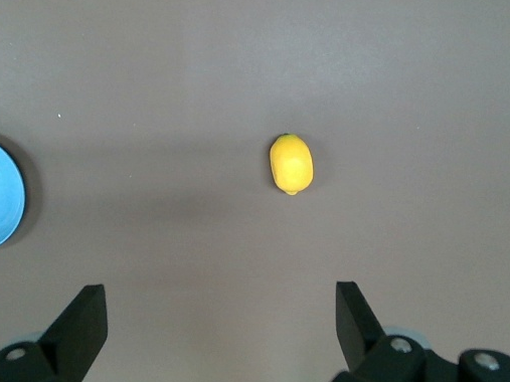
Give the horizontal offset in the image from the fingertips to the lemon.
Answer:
0.075 meters to the right
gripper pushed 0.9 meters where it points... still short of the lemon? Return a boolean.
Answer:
false
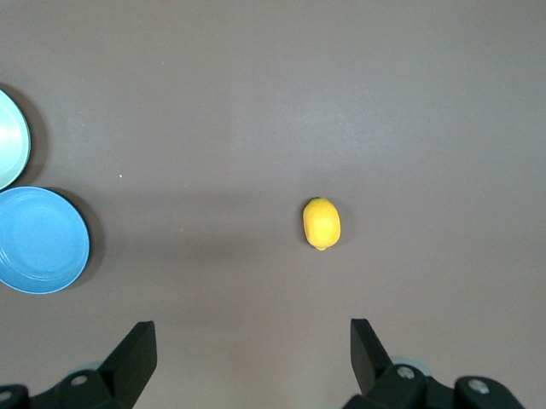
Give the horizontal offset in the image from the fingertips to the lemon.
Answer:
0.089 meters to the right
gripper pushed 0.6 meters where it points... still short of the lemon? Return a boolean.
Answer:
false
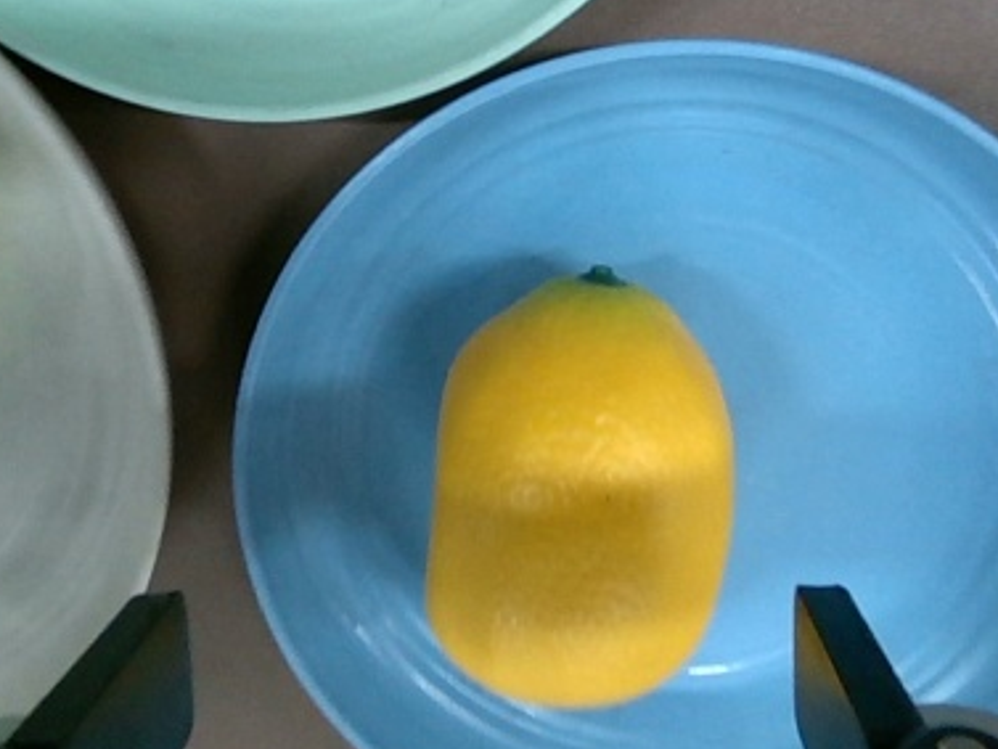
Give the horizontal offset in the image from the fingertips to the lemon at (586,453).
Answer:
0.016 meters to the right
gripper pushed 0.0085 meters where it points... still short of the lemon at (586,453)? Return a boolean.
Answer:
true
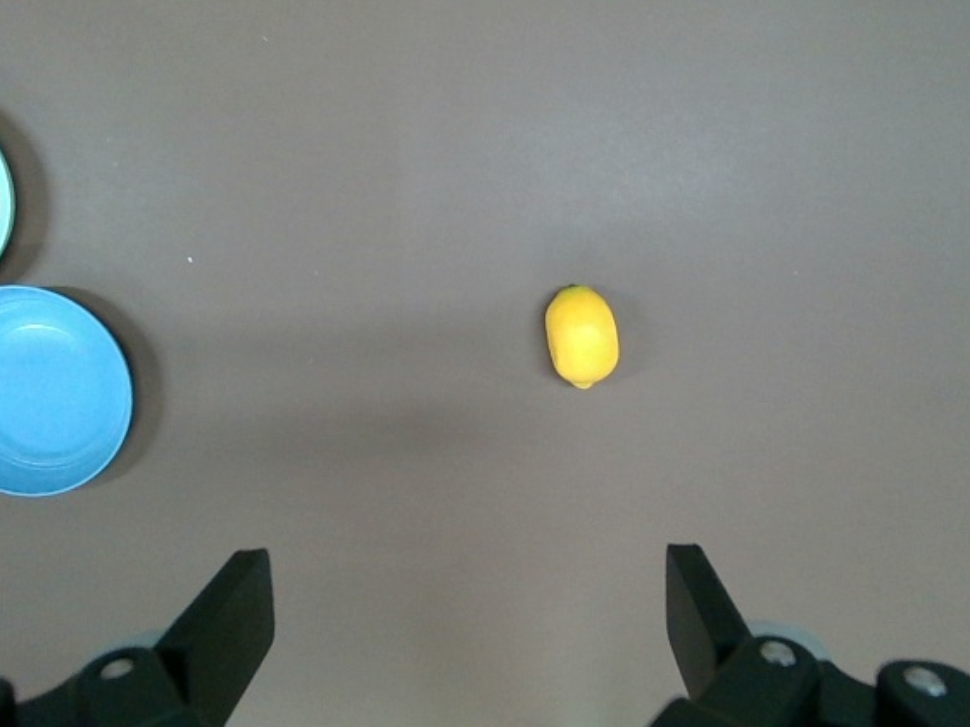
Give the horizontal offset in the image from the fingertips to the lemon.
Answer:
0.071 meters to the right
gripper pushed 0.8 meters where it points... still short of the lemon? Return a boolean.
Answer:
false
